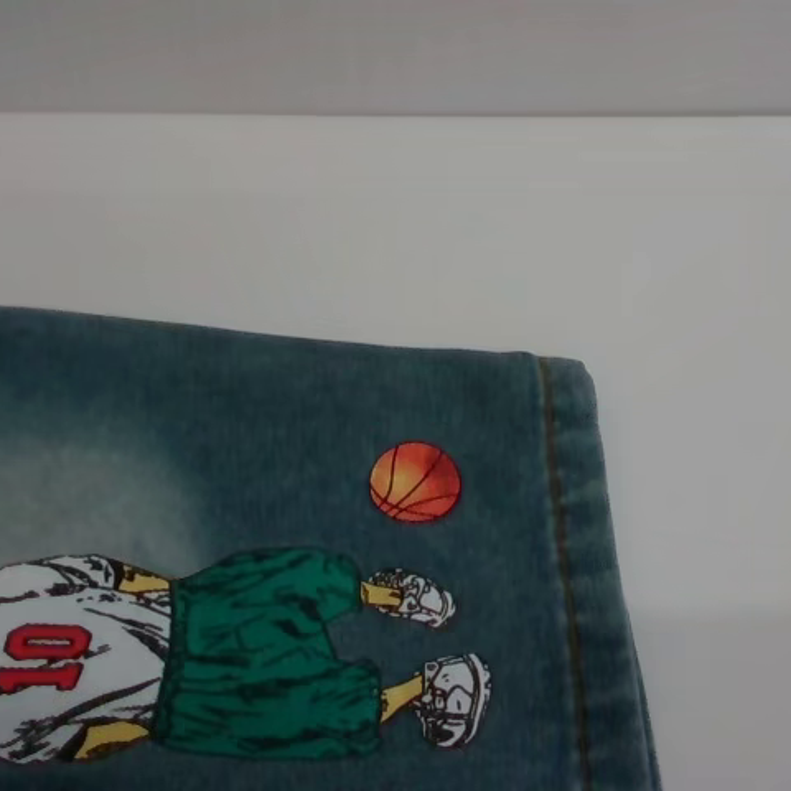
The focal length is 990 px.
The ball has a depth from the camera of two hundred ninety-three millimetres.
The denim has a depth from the camera of two hundred ninety-six millimetres.
The estimated width of the ball is twenty-six millimetres.
